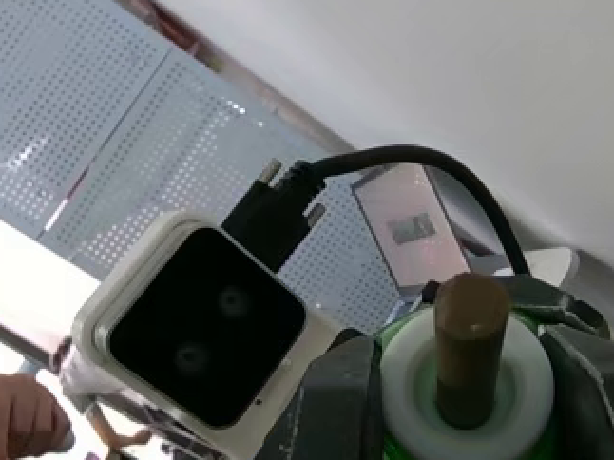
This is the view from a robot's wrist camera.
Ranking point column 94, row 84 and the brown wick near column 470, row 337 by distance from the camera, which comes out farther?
point column 94, row 84

